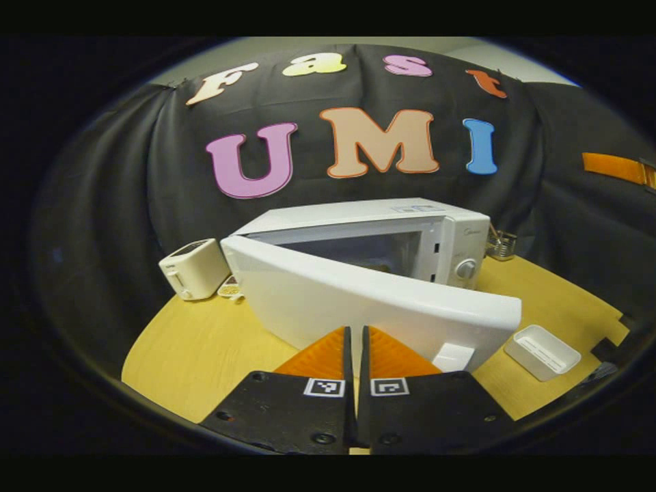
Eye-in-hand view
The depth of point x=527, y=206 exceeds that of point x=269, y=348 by 278 mm.
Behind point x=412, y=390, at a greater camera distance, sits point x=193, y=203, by 553 mm.
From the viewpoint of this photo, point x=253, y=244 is 242 mm away.
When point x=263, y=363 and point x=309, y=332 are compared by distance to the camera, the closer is point x=309, y=332.
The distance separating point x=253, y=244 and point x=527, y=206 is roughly 1019 mm.
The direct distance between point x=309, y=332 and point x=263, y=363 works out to 160 mm.
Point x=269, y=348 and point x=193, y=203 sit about 567 mm from each other.
